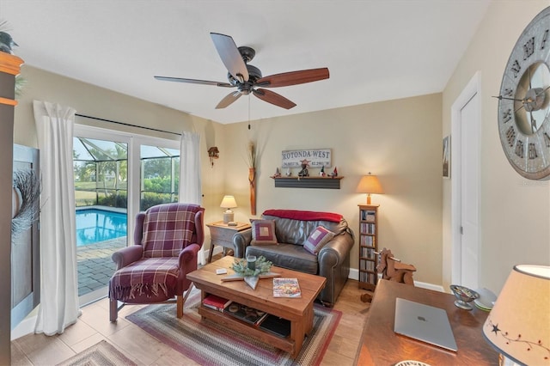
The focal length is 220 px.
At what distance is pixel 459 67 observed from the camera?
77.5 inches

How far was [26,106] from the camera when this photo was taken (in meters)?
2.01

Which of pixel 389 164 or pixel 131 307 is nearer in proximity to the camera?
pixel 131 307

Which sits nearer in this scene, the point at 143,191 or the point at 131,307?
the point at 131,307

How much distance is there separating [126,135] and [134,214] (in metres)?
1.05

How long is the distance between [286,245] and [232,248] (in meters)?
0.87

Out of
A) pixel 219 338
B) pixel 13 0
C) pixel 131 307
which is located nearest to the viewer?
pixel 13 0

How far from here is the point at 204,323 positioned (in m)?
2.12

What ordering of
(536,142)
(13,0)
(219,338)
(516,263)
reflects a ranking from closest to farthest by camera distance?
1. (536,142)
2. (516,263)
3. (13,0)
4. (219,338)

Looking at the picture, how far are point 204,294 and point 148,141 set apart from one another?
7.34ft

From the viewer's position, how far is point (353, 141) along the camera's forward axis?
317 centimetres

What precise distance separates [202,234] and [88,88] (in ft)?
6.87

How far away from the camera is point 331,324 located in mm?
2115

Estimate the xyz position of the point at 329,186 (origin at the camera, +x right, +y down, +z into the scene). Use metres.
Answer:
(0.83, 0.06, 3.31)

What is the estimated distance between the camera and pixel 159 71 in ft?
7.17

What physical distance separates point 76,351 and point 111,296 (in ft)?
1.39

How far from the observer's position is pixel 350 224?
10.5ft

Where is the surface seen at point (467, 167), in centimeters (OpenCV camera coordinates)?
(173, -14, 197)

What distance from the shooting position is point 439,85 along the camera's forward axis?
97.4 inches

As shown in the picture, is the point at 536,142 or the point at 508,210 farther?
the point at 508,210

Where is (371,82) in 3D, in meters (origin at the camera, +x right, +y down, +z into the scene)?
(1.07, -1.12, 2.42)

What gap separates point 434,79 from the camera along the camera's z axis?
2334 millimetres

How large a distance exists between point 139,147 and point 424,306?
3.42m
